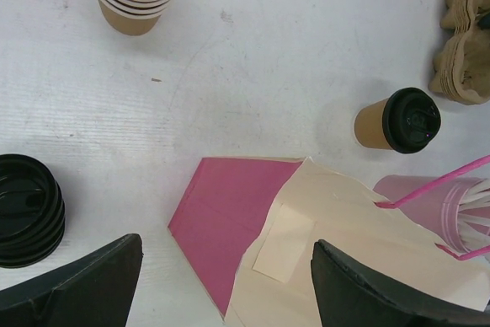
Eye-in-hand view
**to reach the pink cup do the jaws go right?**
Yes.

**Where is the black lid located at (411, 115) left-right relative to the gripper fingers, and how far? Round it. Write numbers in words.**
Right: twenty-three centimetres.

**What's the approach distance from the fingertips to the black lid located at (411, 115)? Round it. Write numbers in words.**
Twenty-nine centimetres.

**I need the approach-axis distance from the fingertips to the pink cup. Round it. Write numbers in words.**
Twenty centimetres.

